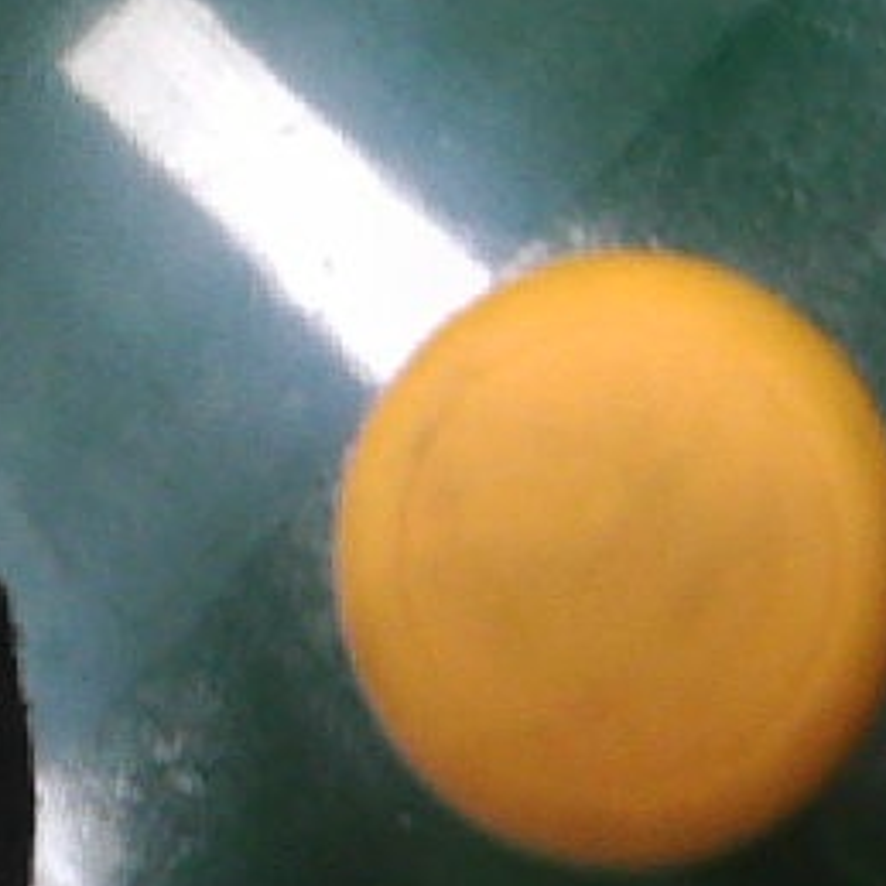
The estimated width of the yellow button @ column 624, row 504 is 1.7 inches.
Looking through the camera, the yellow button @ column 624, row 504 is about 4.8 inches away.
